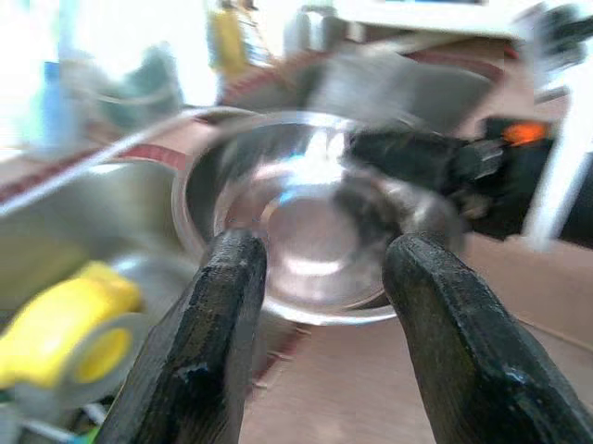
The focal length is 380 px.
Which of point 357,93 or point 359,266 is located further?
point 357,93

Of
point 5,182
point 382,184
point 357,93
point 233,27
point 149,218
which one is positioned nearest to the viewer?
point 382,184

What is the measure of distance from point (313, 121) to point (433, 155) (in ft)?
0.247

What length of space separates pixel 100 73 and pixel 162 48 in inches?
3.29

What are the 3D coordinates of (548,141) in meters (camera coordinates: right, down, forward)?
(0.110, -0.036, 0.162)

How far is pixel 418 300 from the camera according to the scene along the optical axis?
0.082 meters

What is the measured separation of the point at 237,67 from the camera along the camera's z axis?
2.002 ft

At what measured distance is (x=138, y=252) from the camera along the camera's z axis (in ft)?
1.553

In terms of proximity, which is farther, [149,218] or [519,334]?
[149,218]

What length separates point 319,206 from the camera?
0.231 m

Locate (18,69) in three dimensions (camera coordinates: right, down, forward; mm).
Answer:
(-274, -150, 362)

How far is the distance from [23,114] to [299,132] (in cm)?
31.3

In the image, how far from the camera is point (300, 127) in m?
0.226

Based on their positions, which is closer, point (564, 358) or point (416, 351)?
point (416, 351)

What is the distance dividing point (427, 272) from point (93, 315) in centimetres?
34.0

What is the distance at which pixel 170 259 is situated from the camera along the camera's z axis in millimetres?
472

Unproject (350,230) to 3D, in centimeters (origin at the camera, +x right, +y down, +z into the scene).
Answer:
(3.0, 0.5, 21.8)

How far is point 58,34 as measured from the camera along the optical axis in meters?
0.419

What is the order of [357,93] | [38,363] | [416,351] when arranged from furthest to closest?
1. [357,93]
2. [38,363]
3. [416,351]

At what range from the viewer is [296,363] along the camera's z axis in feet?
0.659

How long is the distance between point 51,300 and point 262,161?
24.0 cm

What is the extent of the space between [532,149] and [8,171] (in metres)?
0.473

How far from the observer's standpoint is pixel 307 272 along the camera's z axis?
0.216 metres
